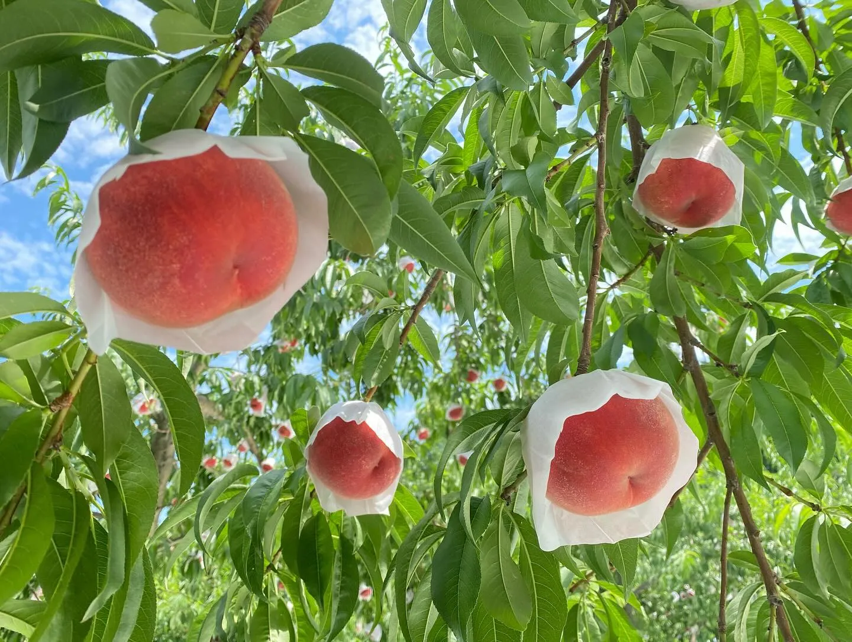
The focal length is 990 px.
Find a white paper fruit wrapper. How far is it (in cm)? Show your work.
Location: (234, 321)
Endpoints: (89, 339), (309, 170)
Span in pixels = sqrt((309 - 89)^2 + (339 - 170)^2) = 277 px
Real span: about 12.8 cm
Distance from the camera = focal length * real span / span in pixels = 990 * 12.8 / 277 = 45.7 cm
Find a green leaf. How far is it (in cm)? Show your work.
Location: (172, 402)
Endpoints: (141, 344), (199, 464)
Span in pixels = sqrt((199 - 141)^2 + (464 - 344)^2) = 133 px
Real span: about 7.6 cm
Distance from the camera = focal length * real span / span in pixels = 990 * 7.6 / 133 = 56.6 cm
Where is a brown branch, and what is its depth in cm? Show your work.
Location: (413, 319)
Endpoints: (365, 400), (441, 270)
Span in pixels = sqrt((441 - 365)^2 + (400 - 270)^2) = 151 px
Real span: about 11.8 cm
Distance from the camera = focal length * real span / span in pixels = 990 * 11.8 / 151 = 77.4 cm
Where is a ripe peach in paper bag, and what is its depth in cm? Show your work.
Location: (199, 241)
Endpoints: (77, 303), (313, 181)
Span in pixels = sqrt((313 - 77)^2 + (303 - 181)^2) = 266 px
Real span: about 11.8 cm
Distance from the camera = focal length * real span / span in pixels = 990 * 11.8 / 266 = 43.9 cm
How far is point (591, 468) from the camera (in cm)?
54.9
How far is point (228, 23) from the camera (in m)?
0.476
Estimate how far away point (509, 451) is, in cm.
60.4
